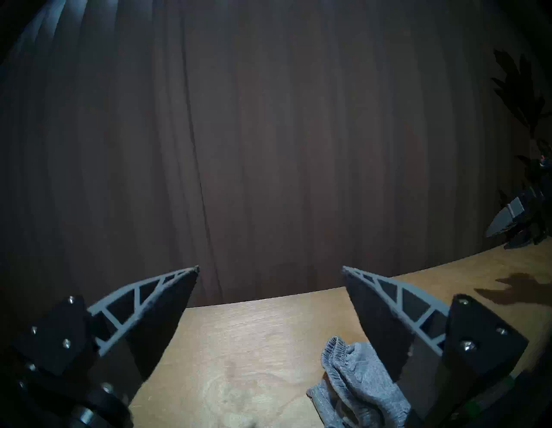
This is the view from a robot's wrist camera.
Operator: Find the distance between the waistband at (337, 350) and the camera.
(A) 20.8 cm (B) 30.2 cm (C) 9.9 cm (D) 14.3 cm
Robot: (A) 20.8 cm
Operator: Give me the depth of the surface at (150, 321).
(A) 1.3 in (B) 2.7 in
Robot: (B) 2.7 in
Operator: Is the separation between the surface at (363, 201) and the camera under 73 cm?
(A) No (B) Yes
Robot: (A) No
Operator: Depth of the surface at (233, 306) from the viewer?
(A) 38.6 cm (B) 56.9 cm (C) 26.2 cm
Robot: (A) 38.6 cm
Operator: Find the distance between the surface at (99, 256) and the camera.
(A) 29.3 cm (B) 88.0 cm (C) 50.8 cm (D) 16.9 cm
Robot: (B) 88.0 cm
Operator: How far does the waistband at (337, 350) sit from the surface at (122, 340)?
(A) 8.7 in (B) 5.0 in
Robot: (A) 8.7 in
